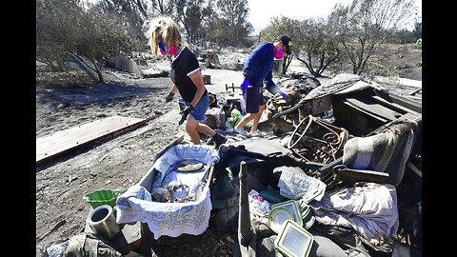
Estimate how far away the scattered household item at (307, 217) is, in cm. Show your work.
Endpoints: (303, 202), (307, 229)
True size ~ 29.3 cm
Size in the image = sqrt((307 - 303)**2 + (229 - 202)**2) = 27 px
Focal length ~ 210 px
Depth = focal length * true size / size in the image = 210 * 29.3 / 27 = 227.9 cm
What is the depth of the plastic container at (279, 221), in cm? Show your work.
Endpoints: (270, 228), (290, 212)
True size ~ 27.2 cm
Size in the image = sqrt((290 - 270)**2 + (228 - 212)**2) = 26 px
Depth = focal length * true size / size in the image = 210 * 27.2 / 26 = 219.7 cm
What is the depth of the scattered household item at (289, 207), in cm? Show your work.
Endpoints: (271, 206), (302, 222)
True size ~ 38.4 cm
Size in the image = sqrt((302 - 271)**2 + (222 - 206)**2) = 35 px
Depth = focal length * true size / size in the image = 210 * 38.4 / 35 = 230.4 cm
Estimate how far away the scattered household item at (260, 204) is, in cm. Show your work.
Endpoints: (252, 189), (267, 223)
True size ~ 43.7 cm
Size in the image = sqrt((267 - 252)**2 + (223 - 189)**2) = 37 px
Depth = focal length * true size / size in the image = 210 * 43.7 / 37 = 248.0 cm
